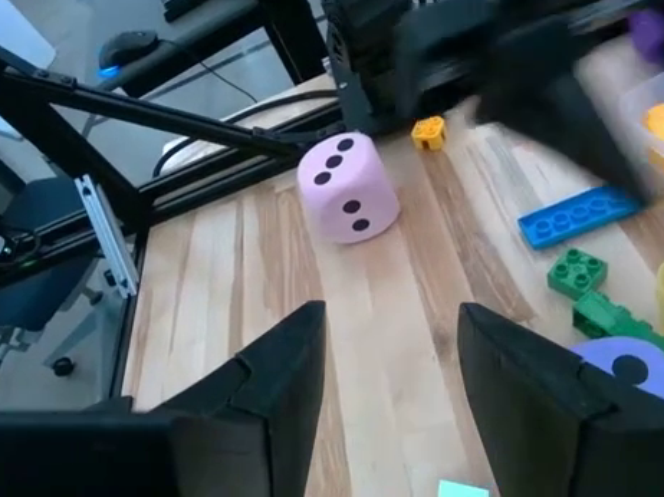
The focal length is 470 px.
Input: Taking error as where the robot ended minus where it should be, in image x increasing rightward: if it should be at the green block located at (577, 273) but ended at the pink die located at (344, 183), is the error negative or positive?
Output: Negative.
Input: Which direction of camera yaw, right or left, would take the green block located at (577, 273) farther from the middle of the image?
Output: Left.
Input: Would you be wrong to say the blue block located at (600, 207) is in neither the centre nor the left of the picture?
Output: No.
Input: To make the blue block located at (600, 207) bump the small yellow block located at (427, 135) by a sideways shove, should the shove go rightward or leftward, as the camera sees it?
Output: Leftward.
